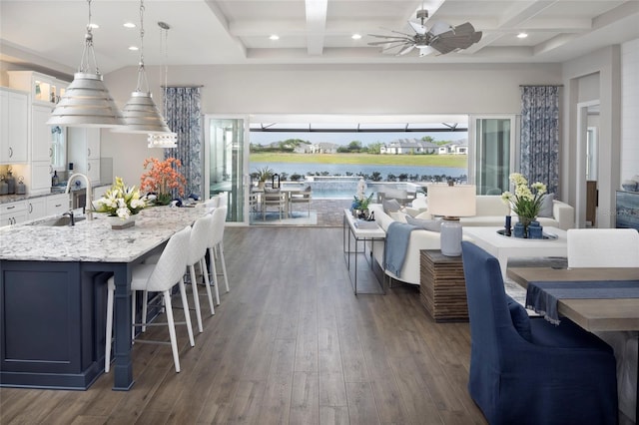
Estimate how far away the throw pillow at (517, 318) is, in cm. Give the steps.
Edges: (507, 295), (531, 341)
Real span ≈ 26.7 cm
Apparent span = √((531 - 507)² + (341 - 295)²) = 52 px
Focal length ≈ 520 px
Distance = focal length × real span / apparent span = 520 × 26.7 / 52 = 267.0 cm
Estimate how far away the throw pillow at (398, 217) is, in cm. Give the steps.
Edges: (389, 214), (406, 218)
Real span ≈ 19.4 cm
Apparent span = √((406 - 389)² + (218 - 214)²) = 17 px
Distance = focal length × real span / apparent span = 520 × 19.4 / 17 = 593.4 cm
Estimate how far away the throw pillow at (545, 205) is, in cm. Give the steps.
Edges: (547, 193), (545, 217)
Real span ≈ 36.0 cm
Apparent span = √((547 - 545)² + (217 - 193)²) = 24 px
Distance = focal length × real span / apparent span = 520 × 36.0 / 24 = 780.0 cm
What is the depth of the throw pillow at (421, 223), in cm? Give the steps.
Edges: (406, 221), (440, 226)
Real span ≈ 33.5 cm
Apparent span = √((440 - 406)² + (226 - 221)²) = 34 px
Distance = focal length × real span / apparent span = 520 × 33.5 / 34 = 512.4 cm
